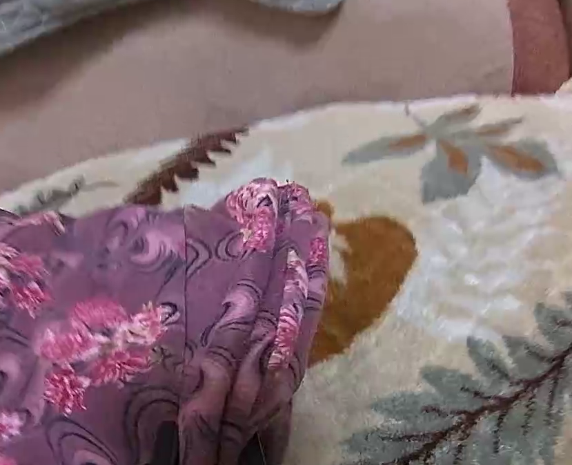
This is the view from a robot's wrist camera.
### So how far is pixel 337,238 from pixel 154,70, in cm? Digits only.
25.2

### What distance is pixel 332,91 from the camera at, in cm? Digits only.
38.7

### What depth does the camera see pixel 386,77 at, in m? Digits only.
0.380

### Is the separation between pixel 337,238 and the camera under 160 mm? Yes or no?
no

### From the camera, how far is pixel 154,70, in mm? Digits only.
367

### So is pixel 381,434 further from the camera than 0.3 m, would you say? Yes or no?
no

